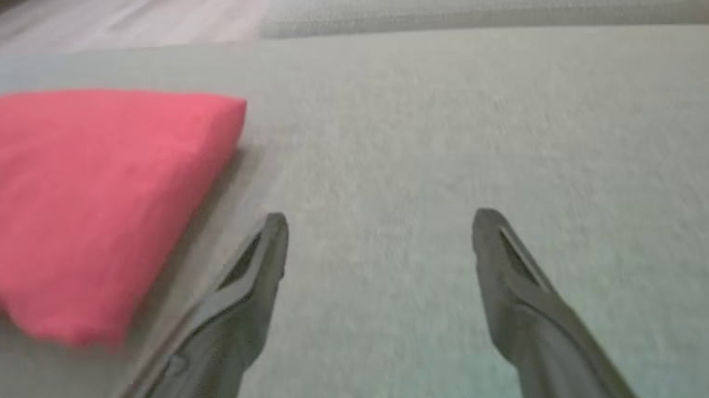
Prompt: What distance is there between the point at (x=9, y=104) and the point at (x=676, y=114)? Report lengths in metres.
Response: 0.329

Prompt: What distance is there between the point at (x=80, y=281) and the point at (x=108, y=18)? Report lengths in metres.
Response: 2.028

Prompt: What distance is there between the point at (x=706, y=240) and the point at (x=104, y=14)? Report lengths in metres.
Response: 2.189

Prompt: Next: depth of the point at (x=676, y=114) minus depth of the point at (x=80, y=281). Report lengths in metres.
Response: 0.073

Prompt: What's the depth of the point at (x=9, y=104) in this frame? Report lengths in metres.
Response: 0.224

